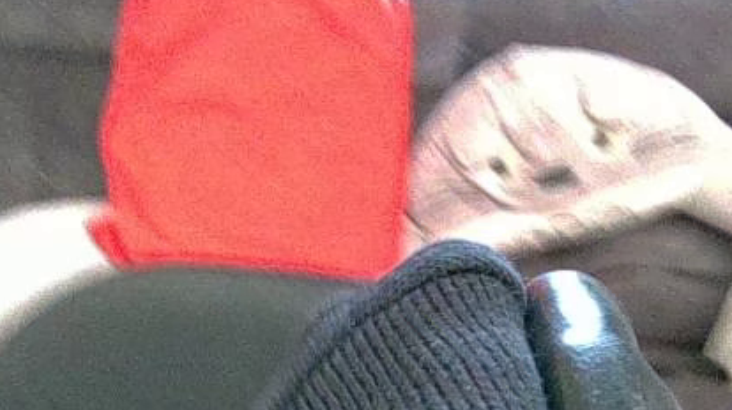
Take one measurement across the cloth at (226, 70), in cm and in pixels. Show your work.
True size ≈ 37.7 cm
Edges: (115, 64), (410, 82)
Size in pixels = √((410 − 115)² + (82 − 64)²) = 296 px
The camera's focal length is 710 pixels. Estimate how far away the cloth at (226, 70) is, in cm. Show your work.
Distance from the camera = focal length × true size ÷ size in pixels = 710 × 37.7 ÷ 296 = 90.4 cm
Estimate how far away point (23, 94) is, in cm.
99.3
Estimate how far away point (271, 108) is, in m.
0.87
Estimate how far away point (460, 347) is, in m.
0.07
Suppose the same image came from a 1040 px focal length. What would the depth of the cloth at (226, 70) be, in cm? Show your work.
Distance from the camera = focal length × true size ÷ size in pixels = 1040 × 37.7 ÷ 296 = 132.5 cm
